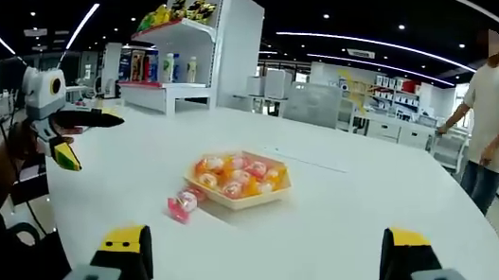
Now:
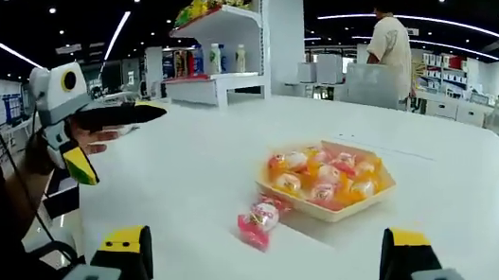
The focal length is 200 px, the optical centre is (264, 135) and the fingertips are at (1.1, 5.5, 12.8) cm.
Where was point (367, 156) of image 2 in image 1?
[276, 165]
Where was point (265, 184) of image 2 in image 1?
[190, 179]
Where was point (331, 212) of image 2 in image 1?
[231, 200]
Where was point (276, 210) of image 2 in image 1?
[194, 197]
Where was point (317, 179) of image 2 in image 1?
[230, 179]
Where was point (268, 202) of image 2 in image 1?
[190, 192]
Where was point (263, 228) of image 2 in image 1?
[185, 209]
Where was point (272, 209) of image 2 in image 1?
[191, 196]
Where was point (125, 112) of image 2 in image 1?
[93, 116]
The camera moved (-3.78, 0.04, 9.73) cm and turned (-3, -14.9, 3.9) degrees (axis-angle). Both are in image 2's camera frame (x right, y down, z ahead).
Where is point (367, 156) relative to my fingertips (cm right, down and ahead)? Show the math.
In image 1: (276, 165)
Lens distortion: too large to triangulate
Depth by eye ≈ 32.3 cm
Right of the camera ≈ 18.4 cm
Down from the camera ≈ 3.8 cm
Offset = (right, down, depth) − fingertips = (18.4, 3.8, 32.3) − (1.1, 5.5, 12.8) = (17.3, -1.7, 19.5) cm
Between the fingers? no
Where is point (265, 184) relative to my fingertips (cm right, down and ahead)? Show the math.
In image 1: (190, 179)
Lens distortion: too large to triangulate
Depth by eye ≈ 25.1 cm
Right of the camera ≈ 0.1 cm
Down from the camera ≈ 6.3 cm
Offset = (right, down, depth) − fingertips = (0.1, 6.3, 25.1) − (1.1, 5.5, 12.8) = (-1.0, 0.8, 12.3) cm
Between the fingers? no
